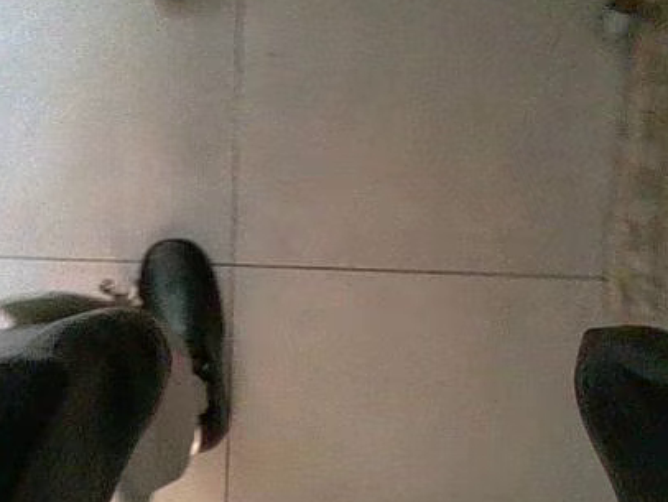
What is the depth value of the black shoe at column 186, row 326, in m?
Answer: 0.584
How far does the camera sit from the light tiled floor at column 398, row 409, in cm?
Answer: 63.0
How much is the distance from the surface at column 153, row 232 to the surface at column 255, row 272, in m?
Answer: 0.101
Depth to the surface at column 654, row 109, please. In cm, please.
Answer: 65.6
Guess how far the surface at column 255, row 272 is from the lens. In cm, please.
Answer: 61.5
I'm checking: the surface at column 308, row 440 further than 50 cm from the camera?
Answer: yes
